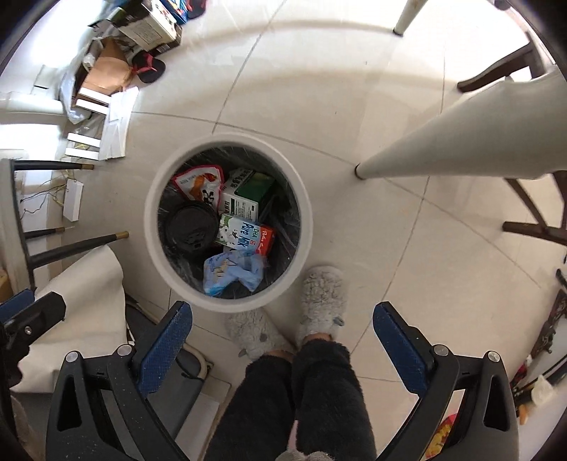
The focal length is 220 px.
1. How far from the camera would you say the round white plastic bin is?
10.3 in
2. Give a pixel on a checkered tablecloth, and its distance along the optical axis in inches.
checkered tablecloth not visible
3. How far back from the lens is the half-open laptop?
not in frame
